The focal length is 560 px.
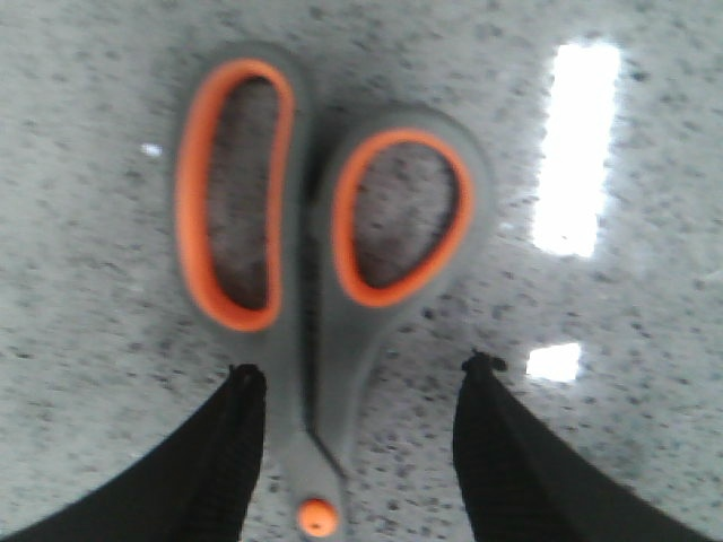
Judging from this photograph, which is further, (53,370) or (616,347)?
(53,370)

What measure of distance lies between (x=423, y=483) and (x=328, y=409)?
0.111 ft

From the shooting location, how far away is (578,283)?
133 mm

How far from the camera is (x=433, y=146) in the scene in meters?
0.122

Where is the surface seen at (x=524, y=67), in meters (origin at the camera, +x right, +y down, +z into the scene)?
(0.036, -0.041, 0.126)

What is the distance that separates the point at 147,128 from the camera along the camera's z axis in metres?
0.142

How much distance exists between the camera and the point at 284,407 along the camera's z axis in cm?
14.3

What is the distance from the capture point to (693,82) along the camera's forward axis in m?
0.121

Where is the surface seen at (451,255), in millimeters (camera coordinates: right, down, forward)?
(20, 2, 128)

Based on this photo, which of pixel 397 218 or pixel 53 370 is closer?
pixel 397 218

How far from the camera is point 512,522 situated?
82 millimetres

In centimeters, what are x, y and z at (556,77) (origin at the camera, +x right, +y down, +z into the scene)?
(4.3, -3.8, 12.5)

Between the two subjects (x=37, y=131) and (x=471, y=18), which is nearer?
(x=471, y=18)

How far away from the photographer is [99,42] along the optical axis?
0.140 metres

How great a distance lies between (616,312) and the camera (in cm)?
13.3

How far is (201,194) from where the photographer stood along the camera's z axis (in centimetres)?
13.7

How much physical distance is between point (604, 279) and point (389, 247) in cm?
5.1

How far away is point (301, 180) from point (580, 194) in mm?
65

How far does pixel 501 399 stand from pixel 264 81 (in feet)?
0.296

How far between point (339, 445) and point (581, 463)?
7.8 centimetres

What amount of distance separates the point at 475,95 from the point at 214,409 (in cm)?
8.8
